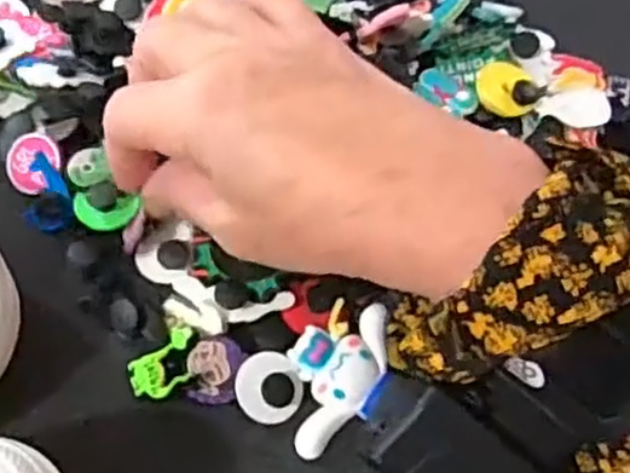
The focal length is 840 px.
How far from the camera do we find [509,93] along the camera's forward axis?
337mm

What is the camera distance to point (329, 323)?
11.98 inches

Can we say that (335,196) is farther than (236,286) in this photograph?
No

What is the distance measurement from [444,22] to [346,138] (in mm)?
142

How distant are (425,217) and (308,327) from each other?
0.086 m

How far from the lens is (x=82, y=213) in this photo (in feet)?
0.994

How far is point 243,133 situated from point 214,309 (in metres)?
0.083

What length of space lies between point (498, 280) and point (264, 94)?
83 mm

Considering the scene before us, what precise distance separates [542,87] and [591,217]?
5.16 inches

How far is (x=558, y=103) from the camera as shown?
345 mm

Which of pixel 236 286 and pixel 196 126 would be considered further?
pixel 236 286

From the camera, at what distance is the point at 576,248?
0.741ft

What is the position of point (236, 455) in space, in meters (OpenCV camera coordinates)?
(-0.028, 0.075, 0.289)

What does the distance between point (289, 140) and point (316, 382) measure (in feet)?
0.325

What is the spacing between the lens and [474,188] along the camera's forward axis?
234mm

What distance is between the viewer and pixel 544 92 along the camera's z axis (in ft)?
1.141

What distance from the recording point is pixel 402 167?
23.2 centimetres

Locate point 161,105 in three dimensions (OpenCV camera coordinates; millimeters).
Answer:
(-48, -40, 254)

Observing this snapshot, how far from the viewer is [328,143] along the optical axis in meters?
0.235

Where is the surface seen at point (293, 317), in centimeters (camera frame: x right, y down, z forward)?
(-0.9, 2.9, 30.7)
